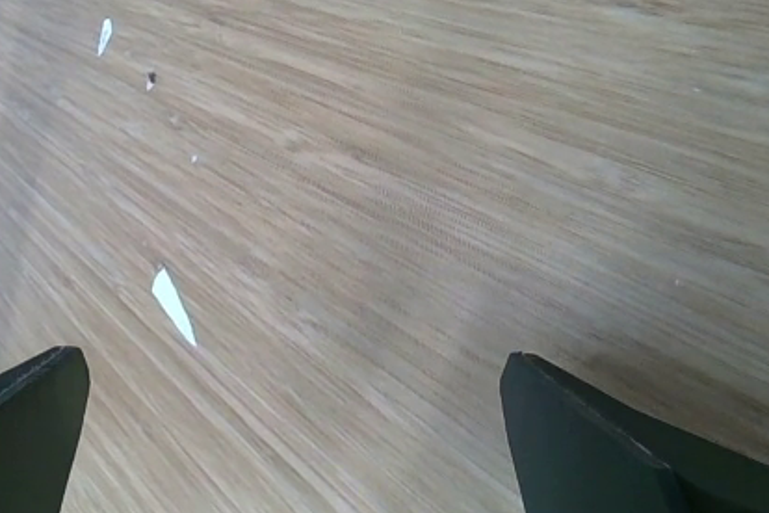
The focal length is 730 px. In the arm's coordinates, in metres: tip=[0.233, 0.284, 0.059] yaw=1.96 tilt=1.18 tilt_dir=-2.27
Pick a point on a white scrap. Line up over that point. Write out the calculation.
White scrap: pixel (164, 290)
Going straight down, the gripper lands at: (430, 369)
Offset right in the image ≈ -0.122 m
Offset up in the image ≈ 0.026 m
Image right, in the arm's axes = (cos(yaw), sin(yaw)) = (cos(1.96), sin(1.96)) = (-0.379, 0.925)
Image up, in the arm's axes = (-sin(yaw), cos(yaw)) = (-0.925, -0.379)
Move = offset right × image right + offset up × image up = -0.122 × (-0.379, 0.925) + 0.026 × (-0.925, -0.379) = (0.022, -0.123) m
New position = tip + move = (0.233, 0.284) + (0.022, -0.123) = (0.255, 0.161) m
Length of the move = √(0.022² + (-0.123)²) = 0.125 m
Lined up before moving (within 0.02 m)? 0.125 ≥ 0.02, so no
